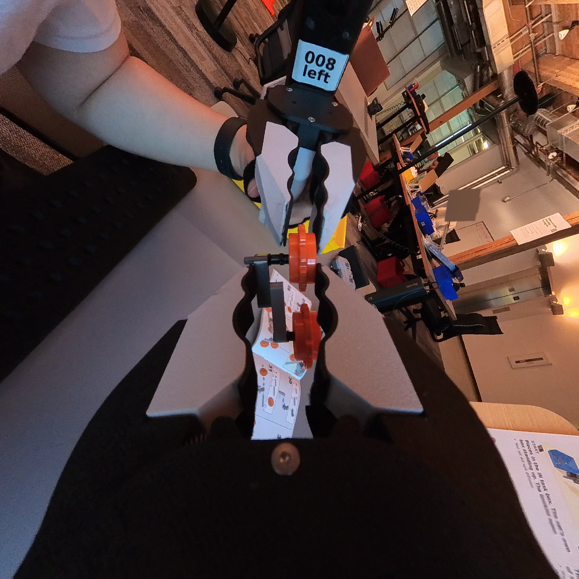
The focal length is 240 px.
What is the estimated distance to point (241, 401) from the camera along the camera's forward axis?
72 mm

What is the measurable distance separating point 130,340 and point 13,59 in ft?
0.806

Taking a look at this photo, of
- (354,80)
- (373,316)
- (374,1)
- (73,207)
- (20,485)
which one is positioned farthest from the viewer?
(374,1)

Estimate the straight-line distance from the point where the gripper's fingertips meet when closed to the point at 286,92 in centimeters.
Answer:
15.3

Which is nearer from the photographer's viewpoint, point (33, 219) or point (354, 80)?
point (33, 219)

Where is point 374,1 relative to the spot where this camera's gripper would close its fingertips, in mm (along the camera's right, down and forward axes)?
(1641, -5546, 4539)

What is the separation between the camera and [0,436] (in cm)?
18.3

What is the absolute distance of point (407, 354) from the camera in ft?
0.258

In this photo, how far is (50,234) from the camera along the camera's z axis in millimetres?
230

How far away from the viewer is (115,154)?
0.302m

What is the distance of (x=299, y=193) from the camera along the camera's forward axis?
228 mm

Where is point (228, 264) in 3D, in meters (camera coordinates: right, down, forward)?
(-0.103, -0.043, 0.412)

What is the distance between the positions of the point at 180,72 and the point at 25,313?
2078 mm

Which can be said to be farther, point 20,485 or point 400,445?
point 20,485

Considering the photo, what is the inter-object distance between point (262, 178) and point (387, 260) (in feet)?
11.377

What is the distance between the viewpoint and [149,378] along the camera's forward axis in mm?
71

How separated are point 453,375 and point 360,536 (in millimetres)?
6126

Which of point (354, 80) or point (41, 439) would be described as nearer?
point (41, 439)

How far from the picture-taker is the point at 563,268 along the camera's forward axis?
499.3 centimetres

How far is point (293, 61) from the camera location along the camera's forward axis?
19.0 centimetres

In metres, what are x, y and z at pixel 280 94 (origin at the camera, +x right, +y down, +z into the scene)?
(-0.007, -0.156, 0.194)

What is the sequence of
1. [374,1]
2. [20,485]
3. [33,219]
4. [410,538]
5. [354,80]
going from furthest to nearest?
[374,1] > [354,80] > [33,219] > [20,485] > [410,538]

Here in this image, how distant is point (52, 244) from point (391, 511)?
314 mm

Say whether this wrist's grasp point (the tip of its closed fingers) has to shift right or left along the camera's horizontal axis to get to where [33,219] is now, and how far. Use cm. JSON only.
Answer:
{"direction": "left", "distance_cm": 23.5}

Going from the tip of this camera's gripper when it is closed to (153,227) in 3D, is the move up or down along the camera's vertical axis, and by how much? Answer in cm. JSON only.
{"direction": "up", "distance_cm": 6.9}

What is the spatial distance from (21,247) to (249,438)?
1.050 ft

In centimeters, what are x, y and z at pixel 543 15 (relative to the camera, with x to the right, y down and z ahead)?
(433.4, -468.4, 414.8)
